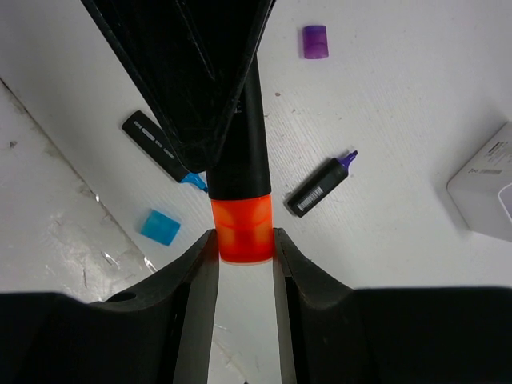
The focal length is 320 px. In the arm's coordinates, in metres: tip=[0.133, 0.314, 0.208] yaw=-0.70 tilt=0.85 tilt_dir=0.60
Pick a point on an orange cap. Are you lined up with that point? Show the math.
Orange cap: at (244, 227)
Where the gripper would land if lowered straight down: (246, 235)
Error right in the image ≈ -0.003 m
Error up in the image ≈ 0.005 m
Image right, in the arm's axes = (cos(yaw), sin(yaw)) = (cos(-0.70), sin(-0.70)) = (0.765, -0.644)
Image up, in the arm's axes = (-sin(yaw), cos(yaw)) = (0.644, 0.765)
Move = error right × image right + error up × image up = -0.003 × (0.765, -0.644) + 0.005 × (0.644, 0.765) = (0.001, 0.006) m
Goal = tip + move = (0.133, 0.314) + (0.001, 0.006) = (0.134, 0.320) m
Length of the move = √(0.001² + 0.006²) = 0.006 m
Lined up (within 0.02 m)? 0.006 < 0.02, so yes
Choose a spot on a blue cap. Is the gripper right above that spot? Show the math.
Blue cap: at (161, 228)
Where the gripper would land if lowered straight down: (246, 235)
Error right in the image ≈ -0.040 m
Error up in the image ≈ -0.022 m (measured parallel to the ground, though from here the point appears above the landing spot)
Image right, in the arm's axes = (cos(yaw), sin(yaw)) = (cos(-0.70), sin(-0.70)) = (0.765, -0.644)
Image up, in the arm's axes = (-sin(yaw), cos(yaw)) = (0.644, 0.765)
Move = error right × image right + error up × image up = -0.040 × (0.765, -0.644) + (-0.022) × (0.644, 0.765) = (-0.045, 0.009) m
Goal = tip + move = (0.133, 0.314) + (-0.045, 0.009) = (0.088, 0.323) m
Length of the move = √((-0.045)² + 0.009²) = 0.046 m
Lined up (within 0.02 m)? 0.046 ≥ 0.02, so no
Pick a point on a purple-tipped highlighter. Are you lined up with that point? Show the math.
Purple-tipped highlighter: at (333, 172)
Where the gripper would land if lowered straight down: (246, 235)
Error right in the image ≈ 0.142 m
Error up in the image ≈ 0.030 m
Image right, in the arm's axes = (cos(yaw), sin(yaw)) = (cos(-0.70), sin(-0.70)) = (0.765, -0.644)
Image up, in the arm's axes = (-sin(yaw), cos(yaw)) = (0.644, 0.765)
Move = error right × image right + error up × image up = 0.142 × (0.765, -0.644) + 0.030 × (0.644, 0.765) = (0.128, -0.068) m
Goal = tip + move = (0.133, 0.314) + (0.128, -0.068) = (0.261, 0.246) m
Length of the move = √(0.128² + (-0.068)²) = 0.145 m
Lined up (within 0.02 m)? 0.145 ≥ 0.02, so no
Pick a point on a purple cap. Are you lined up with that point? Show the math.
Purple cap: at (314, 34)
Where the gripper would land if lowered straight down: (246, 235)
Error right in the image ≈ 0.116 m
Error up in the image ≈ 0.172 m
Image right, in the arm's axes = (cos(yaw), sin(yaw)) = (cos(-0.70), sin(-0.70)) = (0.765, -0.644)
Image up, in the arm's axes = (-sin(yaw), cos(yaw)) = (0.644, 0.765)
Move = error right × image right + error up × image up = 0.116 × (0.765, -0.644) + 0.172 × (0.644, 0.765) = (0.200, 0.057) m
Goal = tip + move = (0.133, 0.314) + (0.200, 0.057) = (0.333, 0.371) m
Length of the move = √(0.200² + 0.057²) = 0.208 m
Lined up (within 0.02 m)? 0.208 ≥ 0.02, so no
